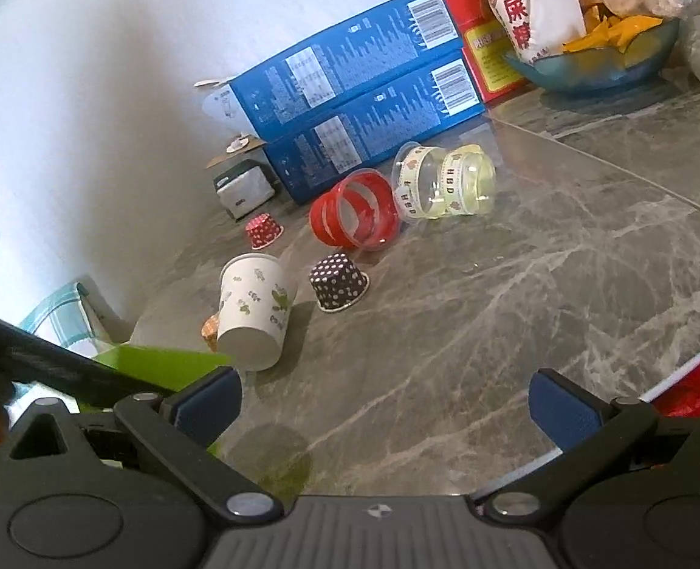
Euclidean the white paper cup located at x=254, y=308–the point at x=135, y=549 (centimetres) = 31.0
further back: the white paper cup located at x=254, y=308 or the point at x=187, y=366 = white paper cup located at x=254, y=308
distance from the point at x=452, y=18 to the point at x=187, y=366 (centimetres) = 55.1
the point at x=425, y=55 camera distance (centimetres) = 56.0
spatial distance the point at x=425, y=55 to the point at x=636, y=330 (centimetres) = 49.0
